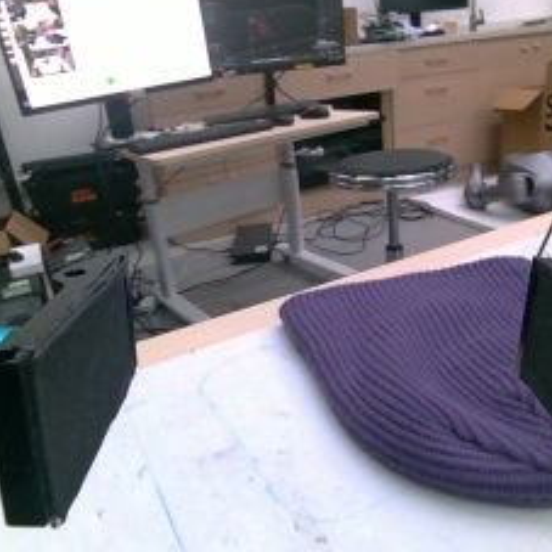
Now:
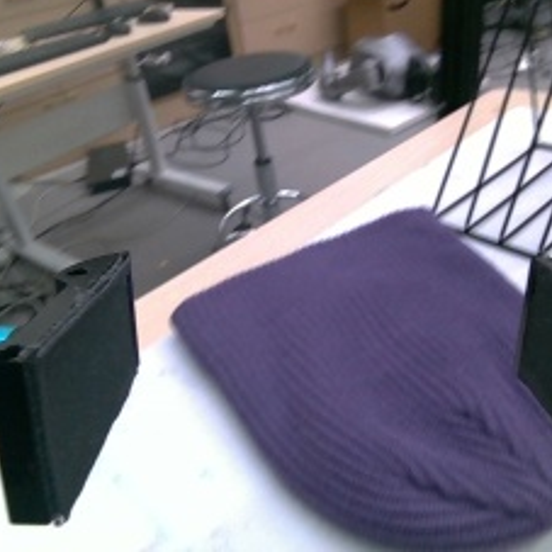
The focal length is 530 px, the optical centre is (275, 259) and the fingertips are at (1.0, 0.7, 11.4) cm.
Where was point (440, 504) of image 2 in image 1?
[475, 451]
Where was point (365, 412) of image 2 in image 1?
[427, 382]
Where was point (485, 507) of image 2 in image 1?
[517, 459]
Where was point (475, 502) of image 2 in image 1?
[509, 455]
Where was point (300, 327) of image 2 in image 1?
[387, 324]
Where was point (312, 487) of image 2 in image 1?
[366, 426]
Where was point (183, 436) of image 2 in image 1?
[270, 388]
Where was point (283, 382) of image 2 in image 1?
[361, 357]
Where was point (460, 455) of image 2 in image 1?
[505, 425]
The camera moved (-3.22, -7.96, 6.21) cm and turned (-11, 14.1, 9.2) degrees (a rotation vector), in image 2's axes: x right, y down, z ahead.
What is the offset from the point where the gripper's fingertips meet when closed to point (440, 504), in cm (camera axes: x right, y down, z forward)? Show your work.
Same point in image 1: (475, 451)
Lens distortion: small
Corrected for the turn = (475, 451) rotated by (11, -14.1, -9.2) degrees = (348, 313)
Shift in y = 313 - 504 = -191 px
Pixels from centre = 313 - 259 = 54 px
Depth = (focal length * move down - pixels from centre * move ahead) / shift = (530 * (-7.96) - 54 * 6.21) / (-191) = (-4218.8 - 335.34) / (-191) = -4554.14 / (-191) = 23.8 cm
Right of the camera: about 7.5 cm
Down from the camera: about 11.2 cm
Offset = (right, down, depth) - fingertips = (7.5, 11.2, 23.8) - (1.0, 0.7, 11.4) = (6.5, 10.5, 12.4) cm
Between the fingers? no
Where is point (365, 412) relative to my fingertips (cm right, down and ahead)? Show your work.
Same point in image 1: (427, 382)
Lens distortion: small
Corrected for the turn = (427, 382) rotated by (11, -14.1, -9.2) degrees = (300, 261)
Shift in y = 261 - 412 = -151 px
Pixels from centre = 261 - 259 = 2 px
Depth = (focal length * move down - pixels from centre * move ahead) / shift = (530 * (-7.96) - 2 * 6.21) / (-151) = (-4218.8 - 12.42) / (-151) = -4231.22 / (-151) = 28.0 cm
Right of the camera = (x - centre x) * depth / focal length = (365 - 275) * 28.0 / 530 = 4.8 cm
Down from the camera = (y - centre y) * depth / focal length = (412 - 259) * 28.0 / 530 = 8.1 cm
Offset = (right, down, depth) - fingertips = (4.8, 8.1, 28.0) - (1.0, 0.7, 11.4) = (3.8, 7.4, 16.6) cm
Between the fingers? no
